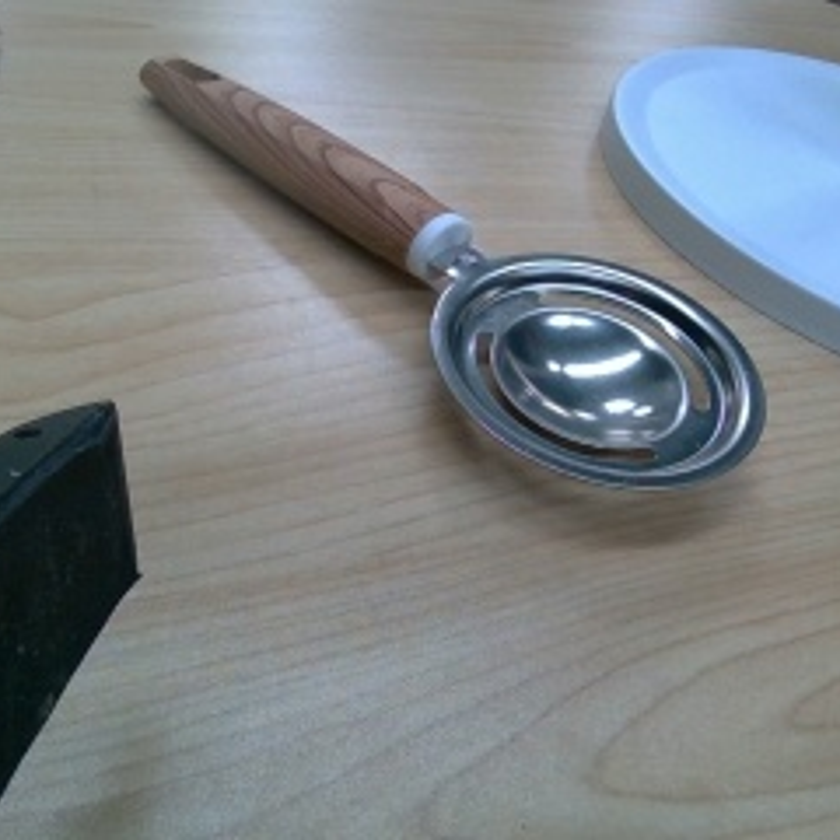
1. How broad is the handle near (348, 187) (cm)?
1.8
